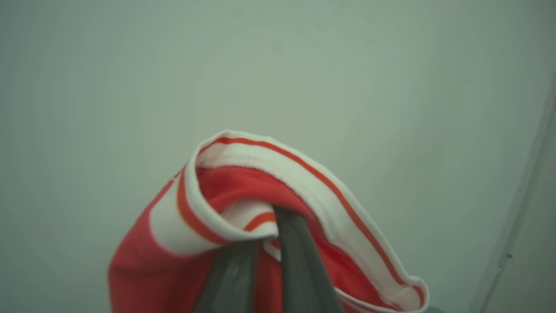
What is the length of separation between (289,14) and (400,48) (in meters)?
0.178

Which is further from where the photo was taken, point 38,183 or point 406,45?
point 406,45

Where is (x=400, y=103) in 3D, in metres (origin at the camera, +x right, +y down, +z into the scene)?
(0.192, -0.108, 0.334)

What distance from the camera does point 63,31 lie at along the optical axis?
0.229m

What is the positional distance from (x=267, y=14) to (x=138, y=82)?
0.581ft

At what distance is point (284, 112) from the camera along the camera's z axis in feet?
0.953

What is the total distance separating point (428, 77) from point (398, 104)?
70mm

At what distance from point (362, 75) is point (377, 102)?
0.157 feet

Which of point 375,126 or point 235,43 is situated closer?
point 235,43

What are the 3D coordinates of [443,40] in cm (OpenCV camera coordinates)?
(26.2, -20.9, 32.7)

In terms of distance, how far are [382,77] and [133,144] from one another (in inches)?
14.02

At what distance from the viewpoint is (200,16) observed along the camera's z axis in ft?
0.804

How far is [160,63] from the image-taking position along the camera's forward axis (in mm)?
248

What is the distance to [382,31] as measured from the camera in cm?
30.4

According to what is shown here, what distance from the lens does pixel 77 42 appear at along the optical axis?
0.236m

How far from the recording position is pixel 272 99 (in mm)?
285

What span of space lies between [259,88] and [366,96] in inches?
6.41

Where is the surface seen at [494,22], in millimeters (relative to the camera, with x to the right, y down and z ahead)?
(367, -253, 336)

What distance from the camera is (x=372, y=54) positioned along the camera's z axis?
0.308 meters

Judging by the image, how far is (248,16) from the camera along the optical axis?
0.258 meters

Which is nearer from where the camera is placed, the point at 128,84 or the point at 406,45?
the point at 128,84
